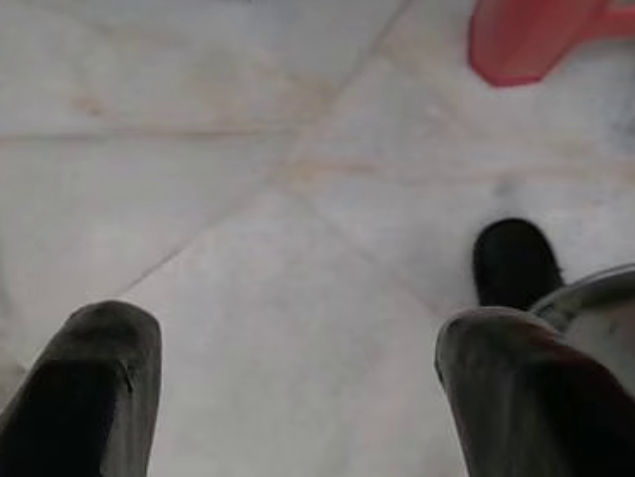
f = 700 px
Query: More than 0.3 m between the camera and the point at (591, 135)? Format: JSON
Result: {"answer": true}
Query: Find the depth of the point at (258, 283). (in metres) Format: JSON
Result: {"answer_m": 0.680}
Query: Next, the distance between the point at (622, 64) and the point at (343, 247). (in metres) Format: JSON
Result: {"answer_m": 0.290}
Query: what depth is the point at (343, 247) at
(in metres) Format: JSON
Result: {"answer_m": 0.670}
